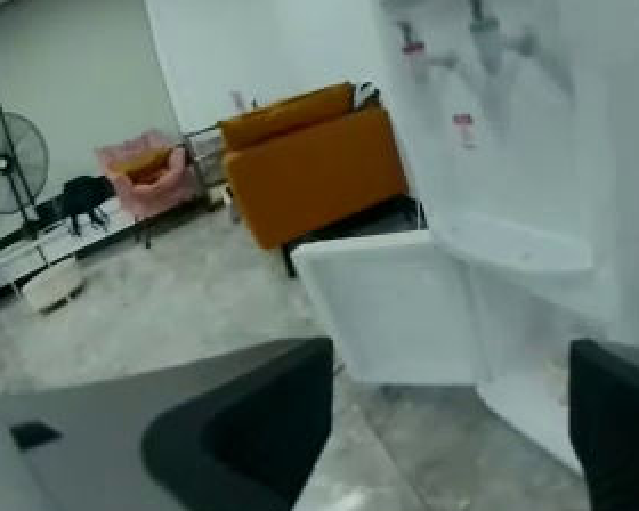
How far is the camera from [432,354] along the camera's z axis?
0.69 metres

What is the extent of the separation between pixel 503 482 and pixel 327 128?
124.7 cm

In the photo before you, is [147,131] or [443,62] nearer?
[443,62]

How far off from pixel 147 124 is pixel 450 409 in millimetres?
3588

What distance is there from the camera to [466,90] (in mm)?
311

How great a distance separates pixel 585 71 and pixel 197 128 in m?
3.48

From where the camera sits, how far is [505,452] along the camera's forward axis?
546 millimetres

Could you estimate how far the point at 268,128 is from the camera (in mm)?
1299

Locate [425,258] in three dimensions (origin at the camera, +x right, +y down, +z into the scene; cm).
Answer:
(17.0, 1.0, 55.3)

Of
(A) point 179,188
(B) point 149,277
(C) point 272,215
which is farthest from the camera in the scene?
(A) point 179,188

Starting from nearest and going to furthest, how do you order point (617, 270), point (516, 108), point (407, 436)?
point (617, 270), point (516, 108), point (407, 436)

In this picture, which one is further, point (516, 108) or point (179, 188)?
point (179, 188)

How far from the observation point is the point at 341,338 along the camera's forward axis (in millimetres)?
742

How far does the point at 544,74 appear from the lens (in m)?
0.21

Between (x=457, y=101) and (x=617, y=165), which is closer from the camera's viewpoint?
(x=617, y=165)

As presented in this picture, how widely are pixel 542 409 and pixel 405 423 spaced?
0.28 meters

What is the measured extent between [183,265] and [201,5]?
2407 mm

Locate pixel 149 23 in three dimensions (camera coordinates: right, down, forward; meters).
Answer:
(-1.804, -2.060, 2.943)

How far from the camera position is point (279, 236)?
1.42m

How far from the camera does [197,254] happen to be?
225.0 centimetres

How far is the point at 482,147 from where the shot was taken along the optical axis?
33.1 cm

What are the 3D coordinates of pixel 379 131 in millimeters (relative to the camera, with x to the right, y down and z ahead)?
(236, -518, 1381)

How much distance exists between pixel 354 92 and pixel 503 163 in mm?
1255
